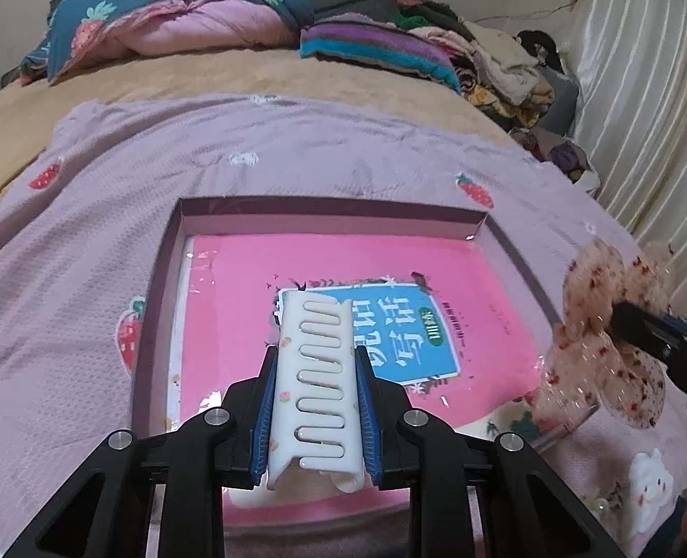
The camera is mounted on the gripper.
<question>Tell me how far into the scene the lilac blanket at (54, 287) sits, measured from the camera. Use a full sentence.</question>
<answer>The lilac blanket at (54, 287) appears at a camera distance of 173 mm.</answer>
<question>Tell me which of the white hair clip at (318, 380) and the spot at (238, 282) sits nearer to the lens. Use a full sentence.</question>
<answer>When the white hair clip at (318, 380) and the spot at (238, 282) are compared by distance to the camera, the closer is the white hair clip.</answer>
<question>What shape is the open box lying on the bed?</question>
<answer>Rectangular</answer>
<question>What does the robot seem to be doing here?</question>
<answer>Moving a white hair clip</answer>
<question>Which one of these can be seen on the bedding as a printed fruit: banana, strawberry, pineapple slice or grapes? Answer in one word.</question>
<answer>Strawberry</answer>
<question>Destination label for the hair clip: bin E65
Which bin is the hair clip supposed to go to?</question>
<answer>Bin E65</answer>
